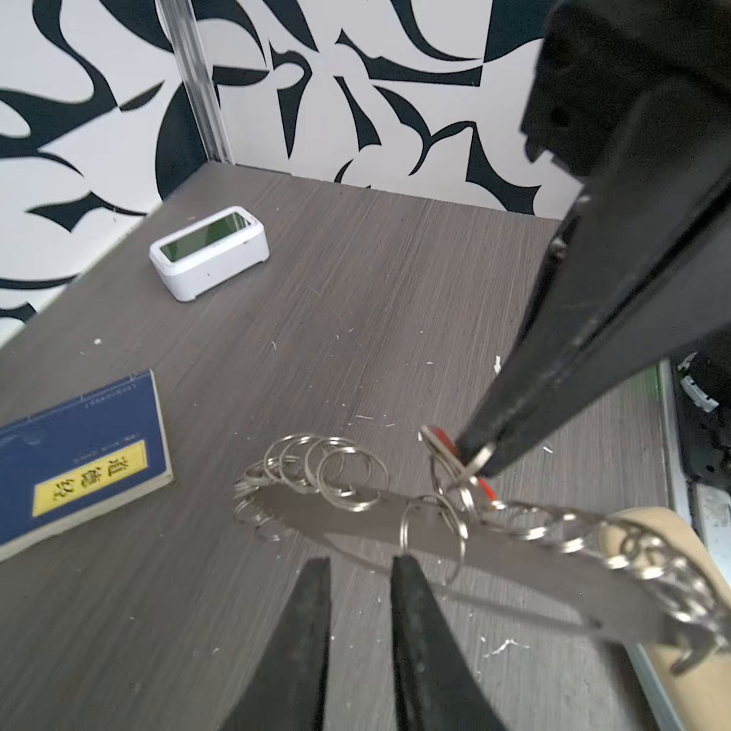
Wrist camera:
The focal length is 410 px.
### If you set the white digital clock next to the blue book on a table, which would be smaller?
The white digital clock.

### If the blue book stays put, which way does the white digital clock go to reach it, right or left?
Left.

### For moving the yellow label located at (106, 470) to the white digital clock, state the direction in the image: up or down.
Up.

